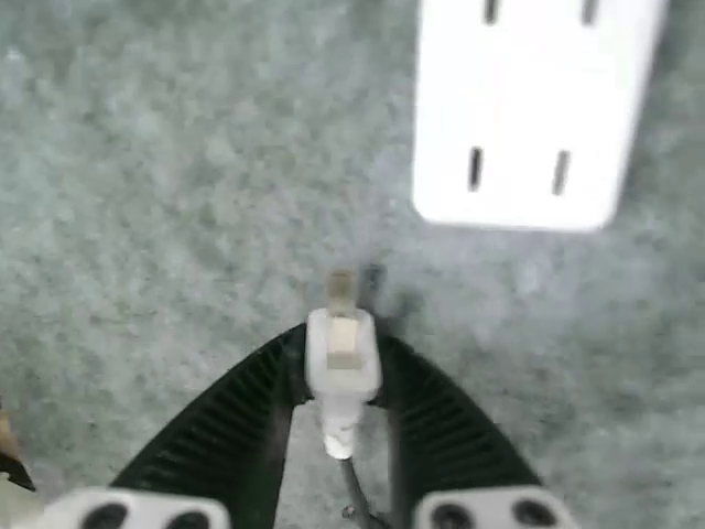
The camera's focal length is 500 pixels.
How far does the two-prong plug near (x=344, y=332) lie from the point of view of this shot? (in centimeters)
11.2 cm from the camera.
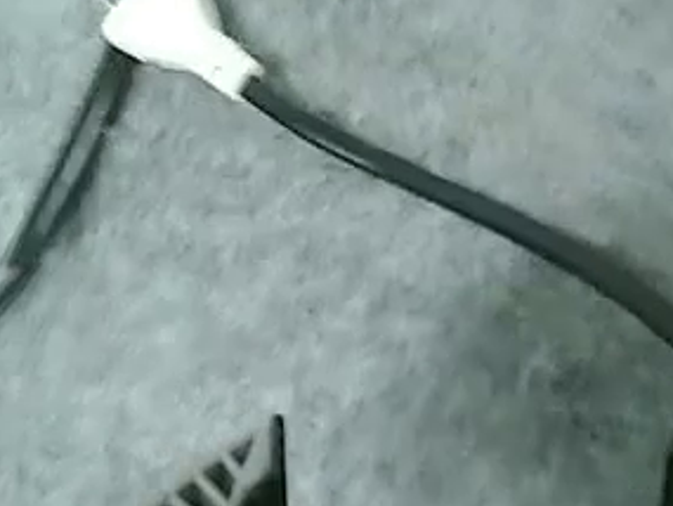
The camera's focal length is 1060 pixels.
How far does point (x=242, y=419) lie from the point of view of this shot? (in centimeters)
19.1 cm from the camera.
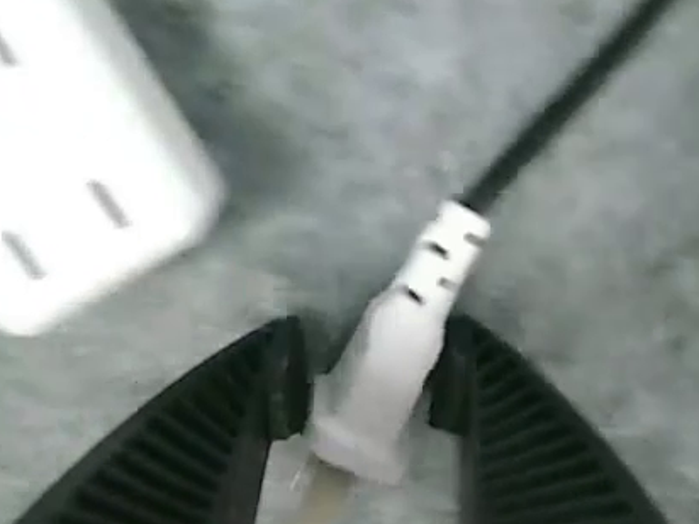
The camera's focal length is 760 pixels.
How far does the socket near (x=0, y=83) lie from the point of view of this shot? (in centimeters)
9.3 cm from the camera.
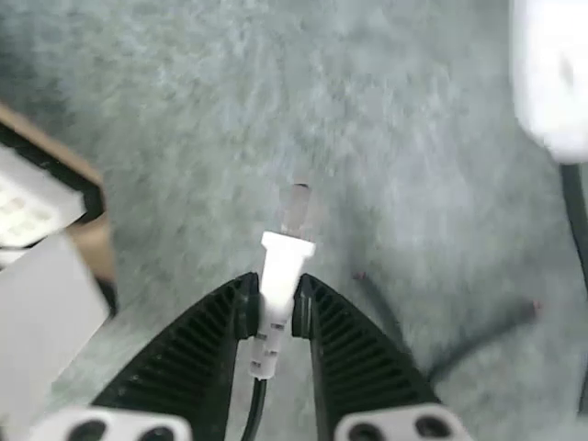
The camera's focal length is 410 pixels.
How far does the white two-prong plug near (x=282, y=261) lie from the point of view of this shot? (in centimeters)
12.0 cm from the camera.
